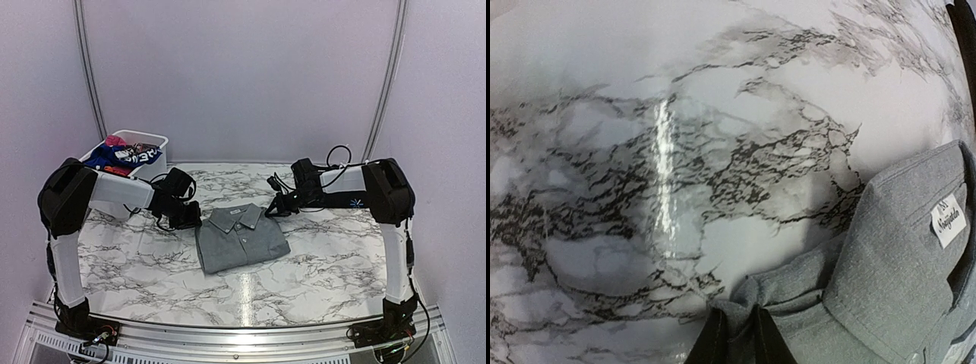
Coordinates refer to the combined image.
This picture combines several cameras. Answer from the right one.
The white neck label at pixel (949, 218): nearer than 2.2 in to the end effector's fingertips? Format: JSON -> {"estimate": false}
